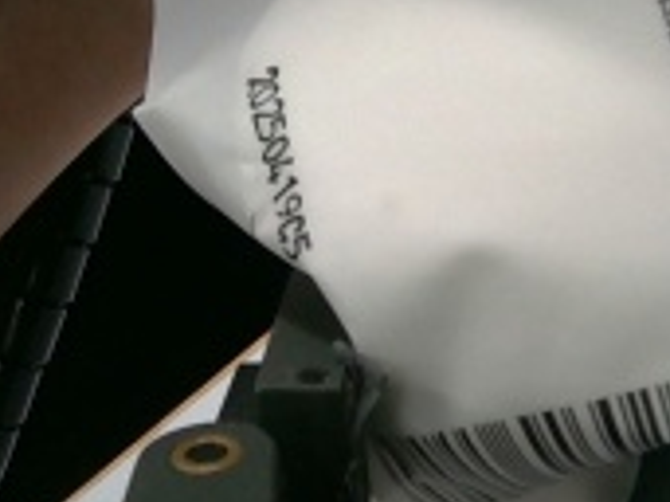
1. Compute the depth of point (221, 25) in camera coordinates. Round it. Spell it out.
Nine centimetres
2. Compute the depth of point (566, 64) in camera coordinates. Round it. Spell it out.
Seven centimetres
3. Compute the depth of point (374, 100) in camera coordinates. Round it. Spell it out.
Eight centimetres
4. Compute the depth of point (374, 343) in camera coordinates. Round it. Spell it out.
Eight centimetres
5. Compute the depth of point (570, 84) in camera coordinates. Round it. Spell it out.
Seven centimetres
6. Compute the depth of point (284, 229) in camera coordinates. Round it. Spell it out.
Eight centimetres
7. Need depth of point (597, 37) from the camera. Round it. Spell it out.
Seven centimetres
